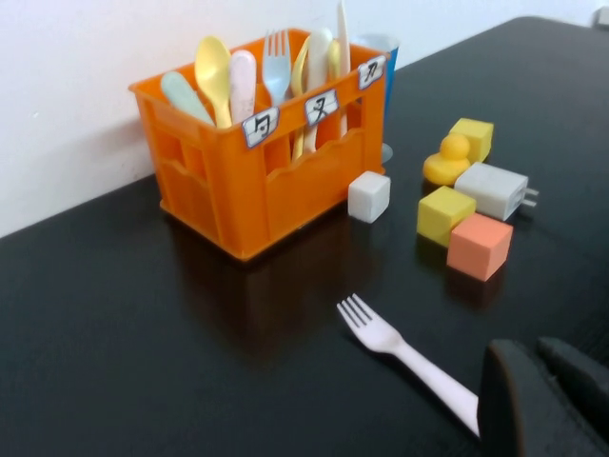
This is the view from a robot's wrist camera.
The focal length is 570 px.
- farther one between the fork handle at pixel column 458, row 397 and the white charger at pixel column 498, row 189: white charger
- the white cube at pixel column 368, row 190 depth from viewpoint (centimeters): 53.3
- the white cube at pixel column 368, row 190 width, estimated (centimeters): 3.9
